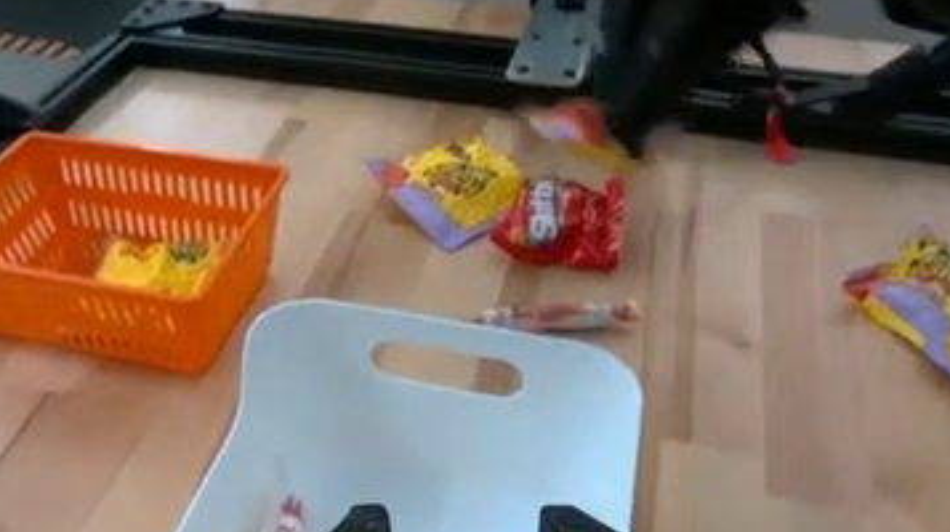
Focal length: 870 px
From the image, the width of the shiny red candy packet @ (560, 227) is estimated at 6.8 cm.
